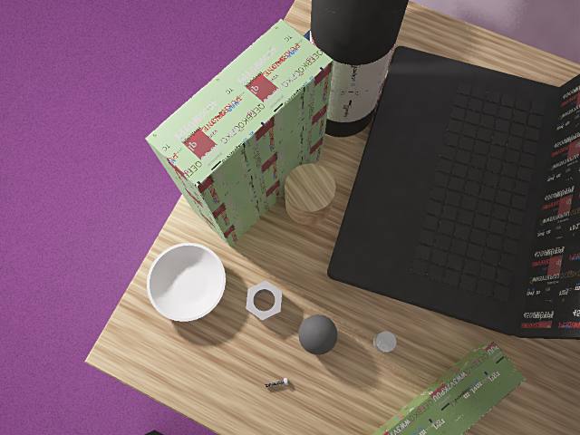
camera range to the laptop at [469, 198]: 57.6 cm
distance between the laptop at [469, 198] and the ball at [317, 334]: 24.9 cm
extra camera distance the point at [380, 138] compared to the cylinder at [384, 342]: 8.3 cm
